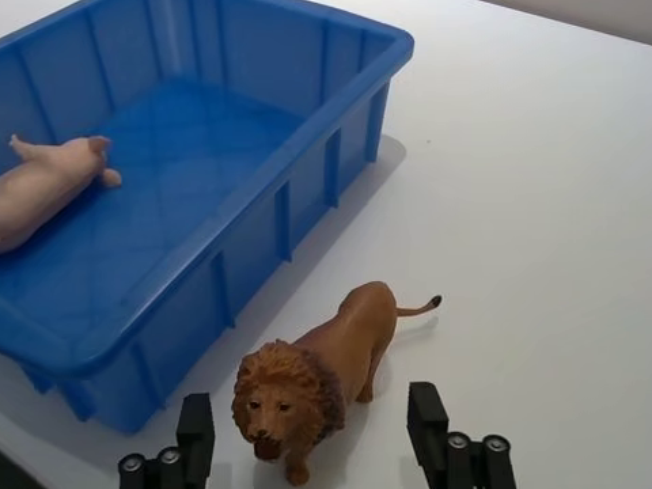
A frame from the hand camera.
What distance is the blue box at (x=298, y=201) from the camera at? Give it in cm. Digits only.
24.9
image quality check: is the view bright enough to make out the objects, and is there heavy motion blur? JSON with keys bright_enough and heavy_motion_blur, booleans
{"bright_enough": true, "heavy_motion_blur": false}
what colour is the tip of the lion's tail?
The tip of the lion's tail is black.
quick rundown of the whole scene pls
A toy lion stands on a white surface between two black gripper fingers at the bottom of the frame. Behind it to the left is a blue plastic bin with a pink toy pig inside. The right side of the surface is mostly clear.
Distance of the spot at (x=93, y=431) relative to the spot at (x=610, y=76)? Give it in cm. Digits only.
40.8
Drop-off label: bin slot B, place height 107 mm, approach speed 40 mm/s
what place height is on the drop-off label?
The place height is 107 mm.
I'd like to know the distance between the blue box at (x=298, y=201) and the tan lion doll at (x=319, y=363). Give it in cm. Digits only.
10.6
Depth reading at the pink pig doll at (x=26, y=193)? Give it in cm. Digits only.
24.5
